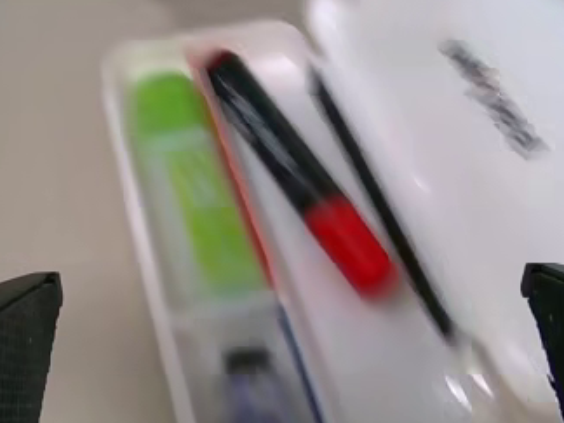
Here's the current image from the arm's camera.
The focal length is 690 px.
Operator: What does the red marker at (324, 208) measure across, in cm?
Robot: 1.7
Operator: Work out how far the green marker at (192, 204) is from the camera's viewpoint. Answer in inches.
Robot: 10.0
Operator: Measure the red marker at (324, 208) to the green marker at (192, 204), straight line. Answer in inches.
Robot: 1.9
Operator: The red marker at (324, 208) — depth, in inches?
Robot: 10.0
